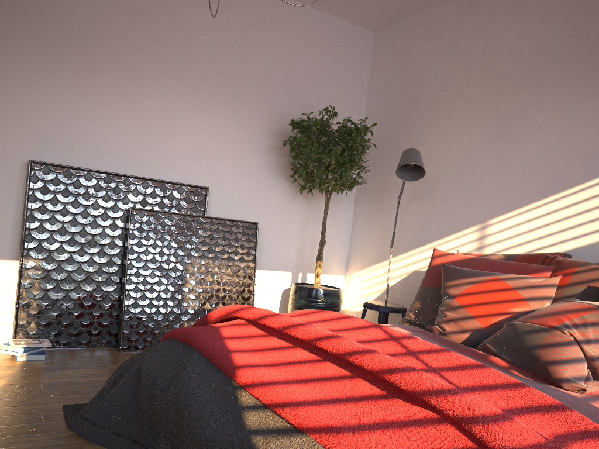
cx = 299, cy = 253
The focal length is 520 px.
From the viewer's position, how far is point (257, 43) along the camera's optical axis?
423cm

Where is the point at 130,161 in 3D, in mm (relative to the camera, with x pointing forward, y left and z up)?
(3793, 1240, 674)

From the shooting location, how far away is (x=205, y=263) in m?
3.95

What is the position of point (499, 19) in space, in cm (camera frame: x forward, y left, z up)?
(364, -141, 165)

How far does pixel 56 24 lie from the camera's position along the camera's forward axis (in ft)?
11.4

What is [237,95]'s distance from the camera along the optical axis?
418 centimetres

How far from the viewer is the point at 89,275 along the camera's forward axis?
3.60 metres

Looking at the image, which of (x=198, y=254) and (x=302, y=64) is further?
(x=302, y=64)

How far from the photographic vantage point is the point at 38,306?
3440 mm

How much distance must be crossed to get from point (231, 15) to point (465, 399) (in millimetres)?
3742

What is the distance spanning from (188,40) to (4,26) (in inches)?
48.2

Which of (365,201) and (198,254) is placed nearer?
(198,254)

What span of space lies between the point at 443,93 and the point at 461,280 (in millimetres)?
1904

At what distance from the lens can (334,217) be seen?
4794mm

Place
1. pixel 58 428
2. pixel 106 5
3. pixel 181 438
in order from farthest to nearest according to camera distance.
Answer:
pixel 106 5 → pixel 58 428 → pixel 181 438

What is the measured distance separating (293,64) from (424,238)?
6.09ft

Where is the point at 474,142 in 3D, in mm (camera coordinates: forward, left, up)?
(3746, -1267, 801)

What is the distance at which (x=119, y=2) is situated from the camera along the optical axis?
12.0ft

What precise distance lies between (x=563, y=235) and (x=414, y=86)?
1874mm

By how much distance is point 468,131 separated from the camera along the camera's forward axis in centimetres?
380

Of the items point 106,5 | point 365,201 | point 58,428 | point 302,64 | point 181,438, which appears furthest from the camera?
point 365,201

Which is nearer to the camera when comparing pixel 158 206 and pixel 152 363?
pixel 152 363

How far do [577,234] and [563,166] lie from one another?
43cm
